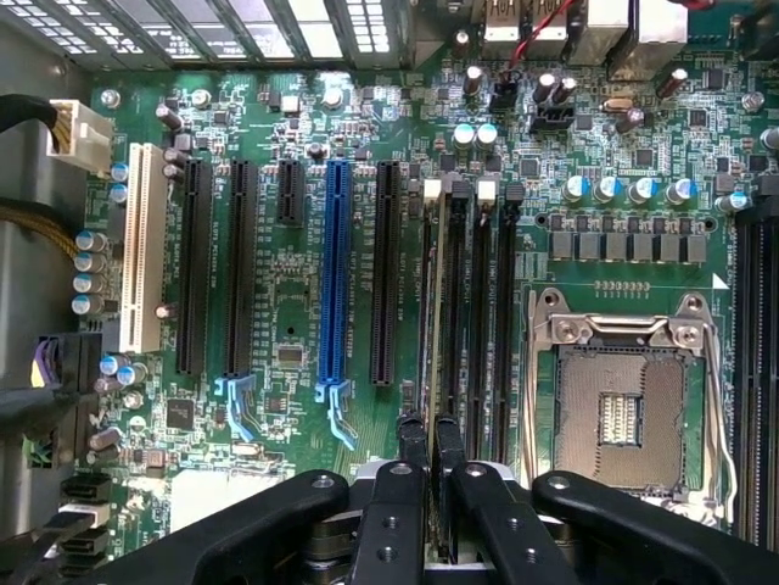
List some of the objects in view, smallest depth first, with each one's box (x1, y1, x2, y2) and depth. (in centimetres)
1. black expansion slot: [733, 189, 779, 552], 18.4 cm
2. black expansion slot: [492, 183, 525, 464], 18.5 cm
3. blue expansion slot: [315, 161, 355, 450], 18.8 cm
4. blue expansion slot: [215, 374, 257, 442], 19.2 cm
5. white expansion slot: [119, 143, 168, 353], 19.3 cm
6. black expansion slot: [465, 208, 492, 459], 19.3 cm
7. green motherboard: [93, 50, 779, 556], 19.3 cm
8. black expansion slot: [442, 182, 472, 416], 19.5 cm
9. white power connector: [46, 100, 114, 178], 19.5 cm
10. black expansion slot: [276, 160, 306, 227], 19.5 cm
11. black RAM slot: [369, 161, 400, 386], 19.6 cm
12. black expansion slot: [224, 161, 258, 377], 19.6 cm
13. blue cylindrical capacitor: [116, 363, 147, 386], 19.8 cm
14. black expansion slot: [176, 160, 213, 375], 20.0 cm
15. blue cylindrical capacitor: [108, 183, 129, 205], 20.0 cm
16. blue cylindrical capacitor: [110, 163, 129, 183], 20.1 cm

